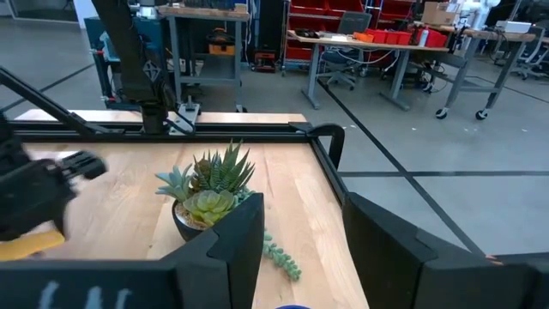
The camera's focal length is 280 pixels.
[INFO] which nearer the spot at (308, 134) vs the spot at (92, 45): The spot at (308, 134)
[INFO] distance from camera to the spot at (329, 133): 2 ft
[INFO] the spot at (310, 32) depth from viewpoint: 11 ft
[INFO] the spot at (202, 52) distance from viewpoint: 11 ft
